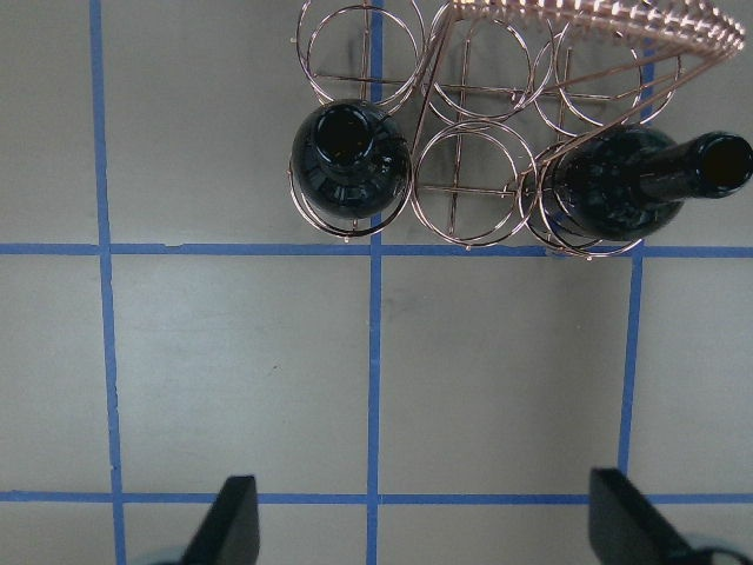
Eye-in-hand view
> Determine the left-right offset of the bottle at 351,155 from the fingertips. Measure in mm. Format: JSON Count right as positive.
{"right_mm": -24}
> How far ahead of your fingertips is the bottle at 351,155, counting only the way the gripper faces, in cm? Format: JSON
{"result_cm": 8.4}
